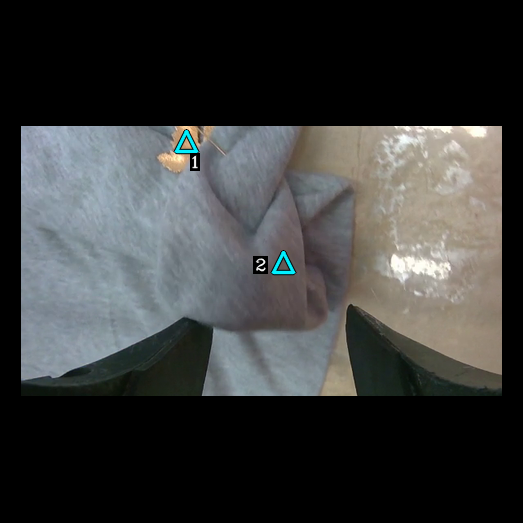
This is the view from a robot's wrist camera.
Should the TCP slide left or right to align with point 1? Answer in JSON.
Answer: {"estimate": "left"}
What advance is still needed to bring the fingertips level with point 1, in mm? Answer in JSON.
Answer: {"estimate_mm": 65}
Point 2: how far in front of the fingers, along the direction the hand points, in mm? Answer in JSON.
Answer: {"estimate_mm": 12}
